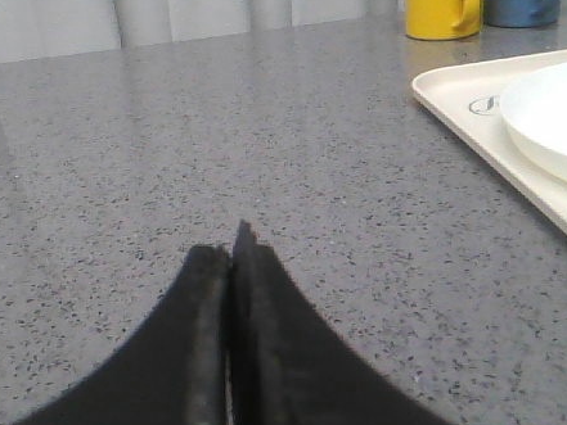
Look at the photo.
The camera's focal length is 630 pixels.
Say the depth of the spot at column 36, row 12. Report lengths in metres. 0.635 m
I need to know which of the spot at column 21, row 357 and the spot at column 396, row 147 is farther from the camera. The spot at column 396, row 147
Depth of the spot at column 293, row 408 from the viewer? Report lengths in metres. 0.071 m
Which is more close to camera, the spot at column 374, row 393 or the spot at column 484, row 362? The spot at column 374, row 393
How far is the spot at column 140, row 362 from where the picture was taken? Report lengths in metres. 0.079 m
Please compute the straight-line distance between the spot at column 21, row 357 and the spot at column 484, row 362. Report lengths in metres. 0.167 m
Next, the distance between the spot at column 396, row 147 and the spot at column 36, row 12. Report lengths in metres. 0.448 m
